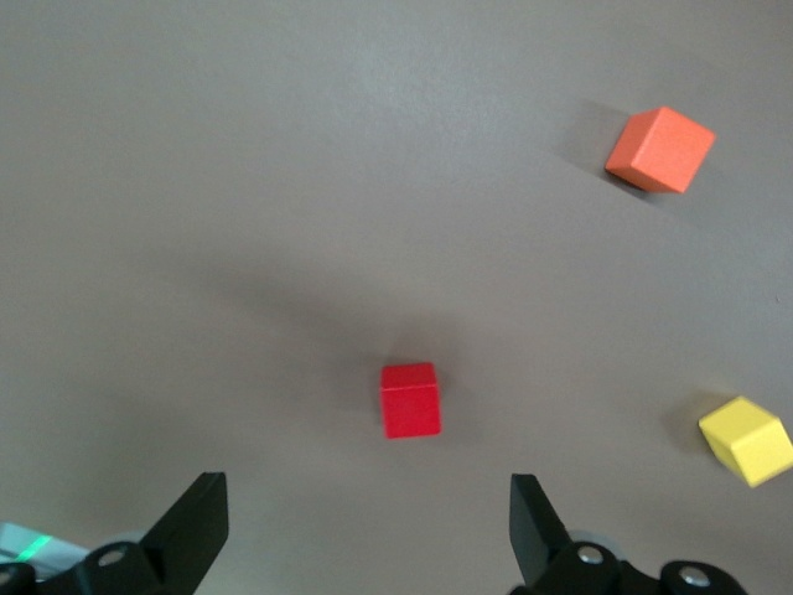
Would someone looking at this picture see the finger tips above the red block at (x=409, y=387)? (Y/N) N
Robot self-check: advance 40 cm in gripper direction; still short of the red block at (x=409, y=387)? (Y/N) N
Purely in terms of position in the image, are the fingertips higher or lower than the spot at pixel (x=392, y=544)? higher
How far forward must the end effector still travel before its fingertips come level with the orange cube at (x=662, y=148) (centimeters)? 21.0 cm
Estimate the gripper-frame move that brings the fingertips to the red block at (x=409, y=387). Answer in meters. 0.018 m right, 0.030 m down, 0.238 m forward
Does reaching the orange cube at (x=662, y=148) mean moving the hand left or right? right
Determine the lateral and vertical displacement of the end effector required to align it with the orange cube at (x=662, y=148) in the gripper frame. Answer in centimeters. 20.8 cm right, 16.1 cm up
